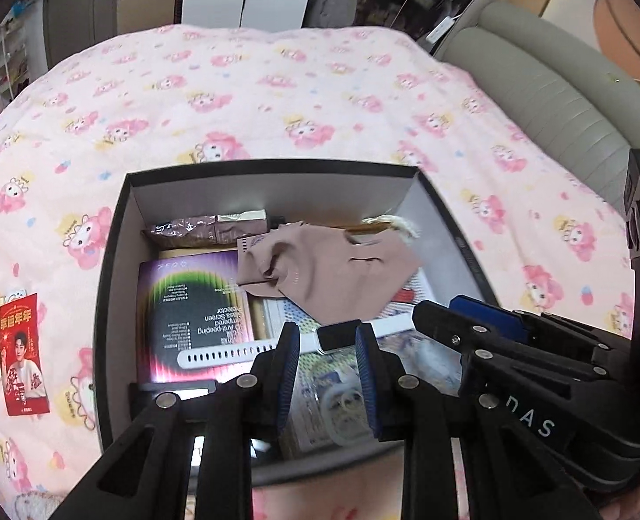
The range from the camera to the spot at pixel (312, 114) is 44.4 cm.
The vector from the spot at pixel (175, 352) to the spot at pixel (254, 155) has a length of 28.4 cm.
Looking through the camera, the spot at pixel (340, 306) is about 22.7 cm away.
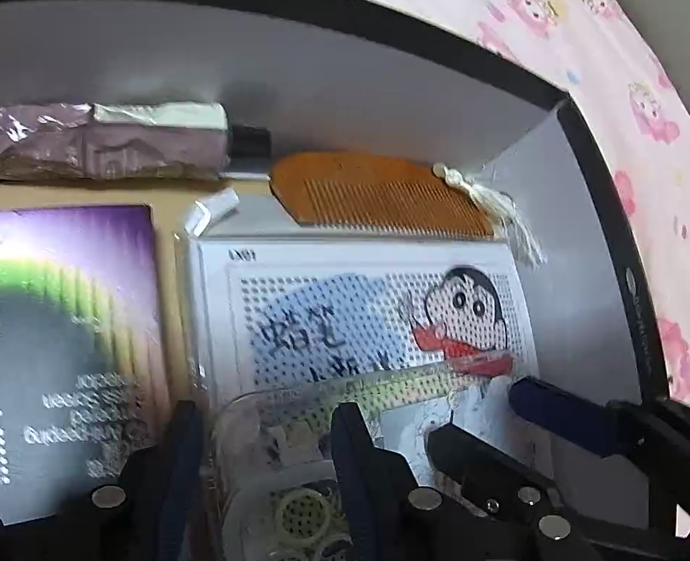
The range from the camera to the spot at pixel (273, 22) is 12.9 cm.
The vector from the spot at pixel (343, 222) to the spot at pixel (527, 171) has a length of 12.0 cm.
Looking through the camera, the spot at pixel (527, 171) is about 23.0 cm away.
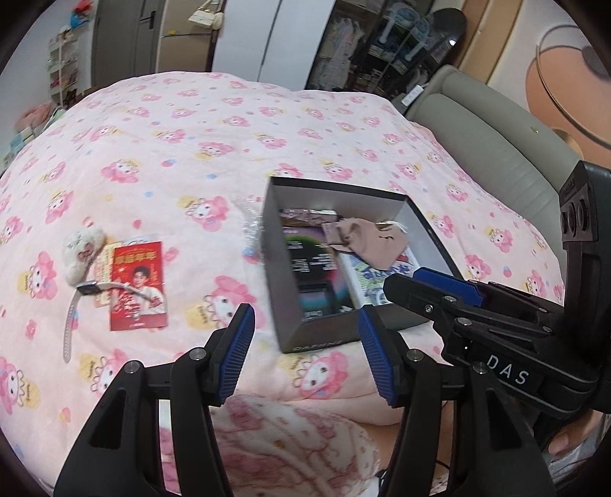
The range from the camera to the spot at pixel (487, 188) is 77.3 cm.
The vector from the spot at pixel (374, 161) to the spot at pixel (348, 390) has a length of 67.5 cm.
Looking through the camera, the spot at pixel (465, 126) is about 87.8 cm away.
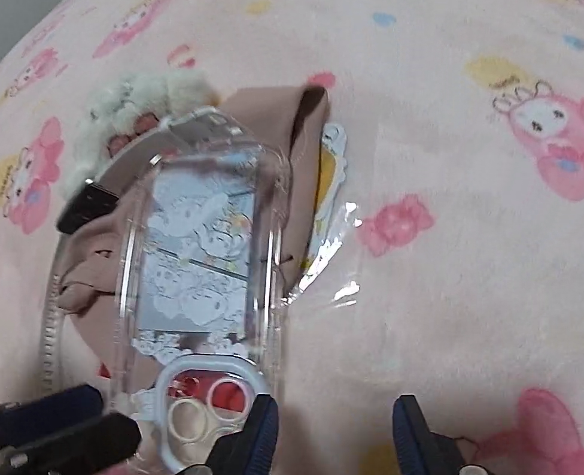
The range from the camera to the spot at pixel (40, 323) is 18.3 cm.
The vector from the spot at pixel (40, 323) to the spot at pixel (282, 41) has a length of 22.5 cm.
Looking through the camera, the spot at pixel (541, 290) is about 12.7 cm away.
